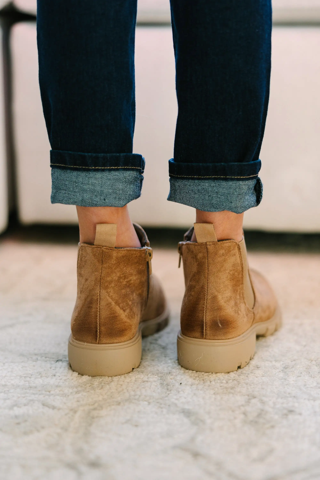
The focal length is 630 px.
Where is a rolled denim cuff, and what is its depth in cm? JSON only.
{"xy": [216, 186], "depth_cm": 64.2}
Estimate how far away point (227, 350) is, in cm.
68.0
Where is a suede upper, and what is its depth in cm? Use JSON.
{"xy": [114, 293], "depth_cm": 67.6}
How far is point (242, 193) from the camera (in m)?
0.645
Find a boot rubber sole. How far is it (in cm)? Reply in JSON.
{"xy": [223, 348], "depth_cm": 67.8}
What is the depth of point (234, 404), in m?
0.625
